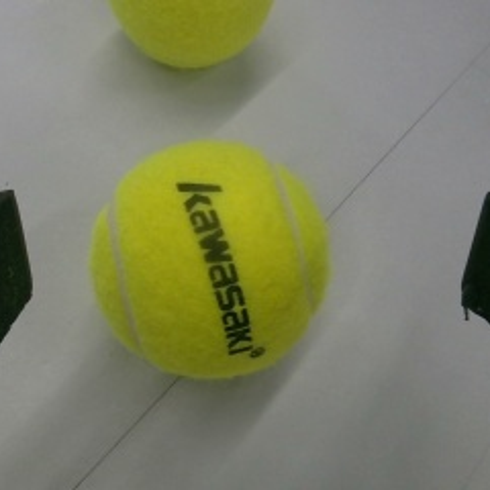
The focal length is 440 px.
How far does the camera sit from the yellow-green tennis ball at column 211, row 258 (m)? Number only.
0.097

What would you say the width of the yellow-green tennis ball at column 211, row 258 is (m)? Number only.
0.057

